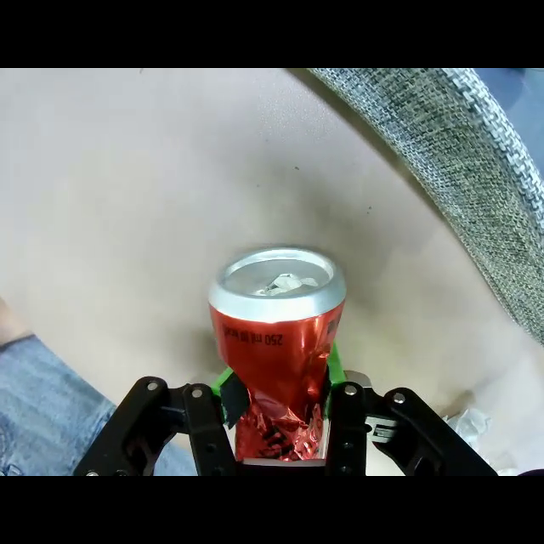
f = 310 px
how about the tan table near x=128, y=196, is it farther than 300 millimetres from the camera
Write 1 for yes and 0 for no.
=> 0
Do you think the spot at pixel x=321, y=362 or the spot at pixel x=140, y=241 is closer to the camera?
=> spot at pixel x=321, y=362
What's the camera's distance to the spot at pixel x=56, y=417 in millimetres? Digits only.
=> 215
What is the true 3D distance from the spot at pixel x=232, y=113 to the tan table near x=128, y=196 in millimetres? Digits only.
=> 65
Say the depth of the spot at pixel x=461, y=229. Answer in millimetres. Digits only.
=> 122
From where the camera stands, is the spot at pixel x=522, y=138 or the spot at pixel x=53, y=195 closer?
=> spot at pixel x=522, y=138
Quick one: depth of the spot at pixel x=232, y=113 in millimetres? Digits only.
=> 120
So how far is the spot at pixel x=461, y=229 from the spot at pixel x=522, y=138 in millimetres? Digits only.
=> 60
